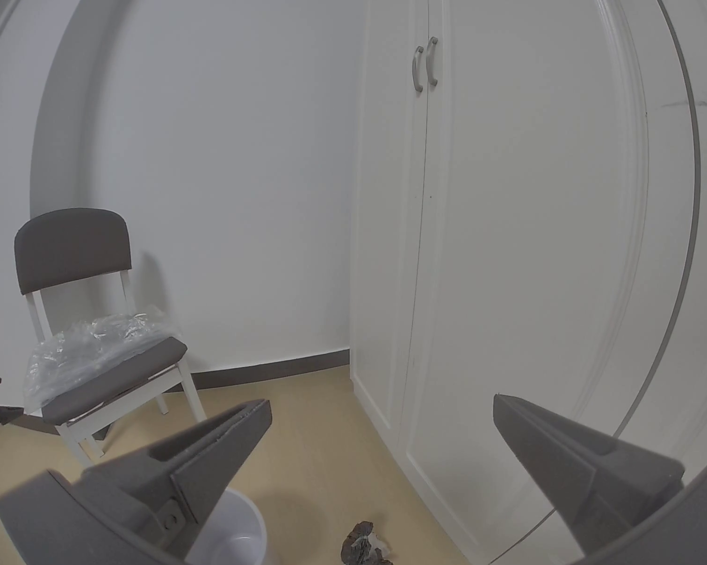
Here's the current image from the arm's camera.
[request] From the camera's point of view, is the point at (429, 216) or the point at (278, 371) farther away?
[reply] point at (278, 371)
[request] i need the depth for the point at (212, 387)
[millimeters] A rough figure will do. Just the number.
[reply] 977
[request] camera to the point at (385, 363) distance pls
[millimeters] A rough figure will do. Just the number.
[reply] 645
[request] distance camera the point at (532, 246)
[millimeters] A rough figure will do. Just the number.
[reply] 238
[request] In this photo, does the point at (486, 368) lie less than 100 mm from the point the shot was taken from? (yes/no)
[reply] No.
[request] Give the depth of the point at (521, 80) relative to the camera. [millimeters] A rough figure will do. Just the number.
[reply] 203
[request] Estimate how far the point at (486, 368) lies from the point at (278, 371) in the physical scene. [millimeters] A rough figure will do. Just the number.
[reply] 981
